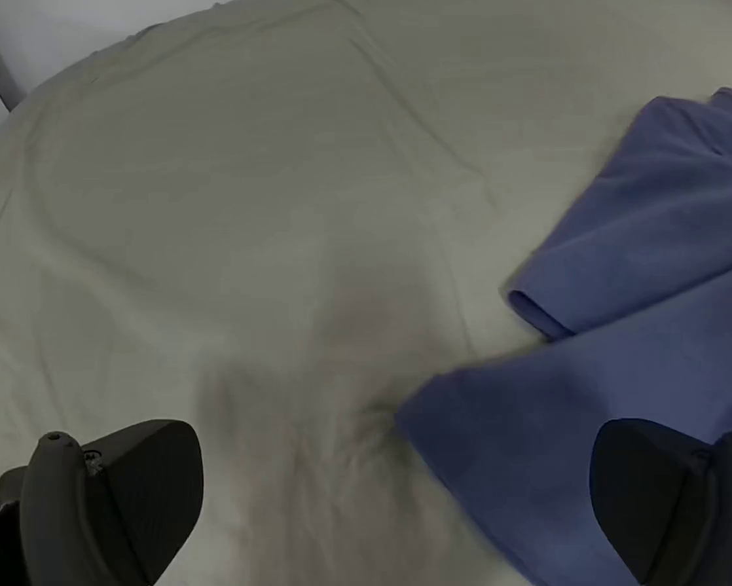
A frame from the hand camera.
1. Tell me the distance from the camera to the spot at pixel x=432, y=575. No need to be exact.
Around 10 cm.
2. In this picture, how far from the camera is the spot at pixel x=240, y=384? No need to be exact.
Depth: 14 cm.
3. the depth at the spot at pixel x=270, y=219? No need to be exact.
Close to 19 cm.
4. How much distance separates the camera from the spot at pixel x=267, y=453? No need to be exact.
I'd estimate 13 cm.
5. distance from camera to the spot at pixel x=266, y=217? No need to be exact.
It's 19 cm away.
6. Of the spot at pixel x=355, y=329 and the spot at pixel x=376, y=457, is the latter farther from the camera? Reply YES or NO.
NO
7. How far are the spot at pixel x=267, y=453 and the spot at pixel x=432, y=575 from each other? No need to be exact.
It's about 7 cm.
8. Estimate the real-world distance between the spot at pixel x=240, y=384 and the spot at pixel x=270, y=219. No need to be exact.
That's roughly 9 cm.
